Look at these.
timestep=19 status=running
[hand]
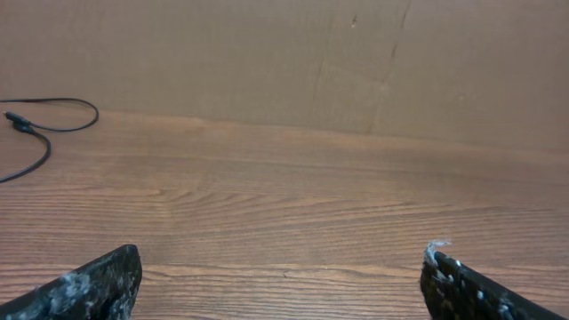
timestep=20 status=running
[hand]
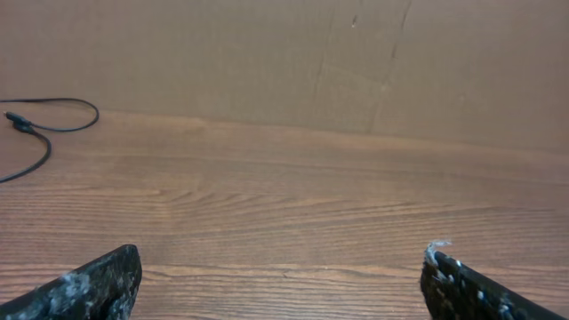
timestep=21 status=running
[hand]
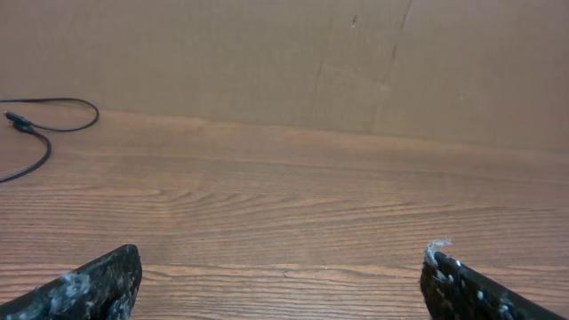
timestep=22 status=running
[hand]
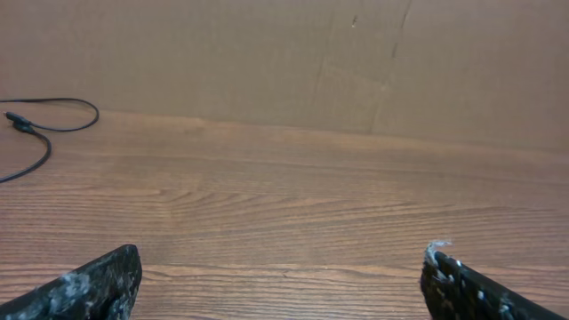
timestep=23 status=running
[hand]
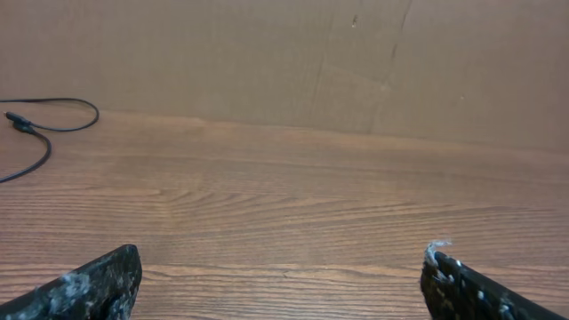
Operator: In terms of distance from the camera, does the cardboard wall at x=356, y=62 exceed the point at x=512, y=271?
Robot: Yes.
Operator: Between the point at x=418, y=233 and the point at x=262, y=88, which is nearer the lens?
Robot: The point at x=418, y=233.
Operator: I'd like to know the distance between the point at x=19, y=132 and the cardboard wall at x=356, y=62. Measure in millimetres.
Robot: Around 600 millimeters.
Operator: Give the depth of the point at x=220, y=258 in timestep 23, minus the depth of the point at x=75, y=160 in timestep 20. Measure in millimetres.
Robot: -110 millimeters.
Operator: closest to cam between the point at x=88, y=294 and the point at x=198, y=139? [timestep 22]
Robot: The point at x=88, y=294.
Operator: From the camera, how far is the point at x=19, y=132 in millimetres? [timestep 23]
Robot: Around 451 millimeters.
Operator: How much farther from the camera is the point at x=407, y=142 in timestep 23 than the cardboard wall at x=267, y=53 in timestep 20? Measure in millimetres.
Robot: 93 millimeters.
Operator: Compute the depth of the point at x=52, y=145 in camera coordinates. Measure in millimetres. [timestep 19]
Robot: Around 436 millimeters.
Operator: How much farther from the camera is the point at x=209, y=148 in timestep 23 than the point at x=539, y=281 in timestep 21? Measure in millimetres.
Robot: 158 millimeters.
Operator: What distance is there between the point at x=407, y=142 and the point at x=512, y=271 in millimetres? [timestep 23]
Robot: Around 351 millimeters.
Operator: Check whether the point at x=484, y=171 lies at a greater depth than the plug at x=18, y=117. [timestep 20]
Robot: Yes.
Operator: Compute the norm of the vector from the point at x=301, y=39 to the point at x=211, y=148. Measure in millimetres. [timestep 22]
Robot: Around 269 millimeters.
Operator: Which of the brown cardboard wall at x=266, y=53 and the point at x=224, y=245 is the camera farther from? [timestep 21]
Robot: The brown cardboard wall at x=266, y=53.
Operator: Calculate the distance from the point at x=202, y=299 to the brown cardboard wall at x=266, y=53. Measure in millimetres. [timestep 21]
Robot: Around 447 millimeters.
